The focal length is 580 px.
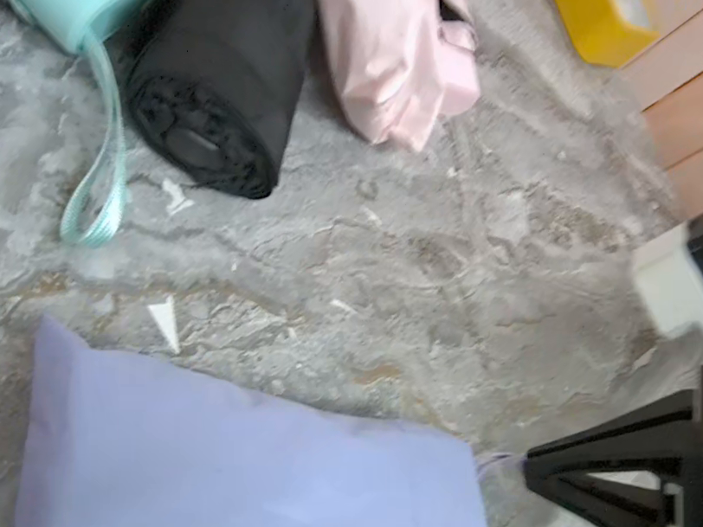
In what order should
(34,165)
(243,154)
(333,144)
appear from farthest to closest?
(333,144), (243,154), (34,165)

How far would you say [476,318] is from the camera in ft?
1.041

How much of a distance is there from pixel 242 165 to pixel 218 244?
0.100 feet

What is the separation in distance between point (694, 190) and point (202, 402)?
0.645 meters

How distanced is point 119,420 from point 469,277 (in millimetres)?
216

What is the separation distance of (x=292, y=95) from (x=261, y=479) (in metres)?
0.141

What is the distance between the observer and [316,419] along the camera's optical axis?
0.195m

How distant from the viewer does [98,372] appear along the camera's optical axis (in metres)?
0.160

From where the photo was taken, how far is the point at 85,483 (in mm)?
144

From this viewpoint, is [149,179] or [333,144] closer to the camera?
[149,179]

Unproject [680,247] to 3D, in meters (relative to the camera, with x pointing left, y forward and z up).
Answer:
(-0.111, 0.200, 0.004)

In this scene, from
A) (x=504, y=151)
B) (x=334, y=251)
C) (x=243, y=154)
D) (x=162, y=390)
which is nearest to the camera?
(x=162, y=390)

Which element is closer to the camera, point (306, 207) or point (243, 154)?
point (243, 154)

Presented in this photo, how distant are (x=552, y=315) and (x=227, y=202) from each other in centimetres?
21.9

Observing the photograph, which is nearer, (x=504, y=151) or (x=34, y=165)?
(x=34, y=165)

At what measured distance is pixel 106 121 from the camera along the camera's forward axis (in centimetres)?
21.0

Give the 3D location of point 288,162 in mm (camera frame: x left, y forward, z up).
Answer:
(29, 276, 41)

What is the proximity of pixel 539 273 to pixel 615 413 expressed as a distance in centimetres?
10.0

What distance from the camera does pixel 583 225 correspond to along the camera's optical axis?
0.432 metres

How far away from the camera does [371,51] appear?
0.886 ft

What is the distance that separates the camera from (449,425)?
0.274 m

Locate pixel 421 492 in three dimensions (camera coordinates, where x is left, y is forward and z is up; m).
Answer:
(-0.025, 0.202, -0.078)

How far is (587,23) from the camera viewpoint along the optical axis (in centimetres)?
52.3
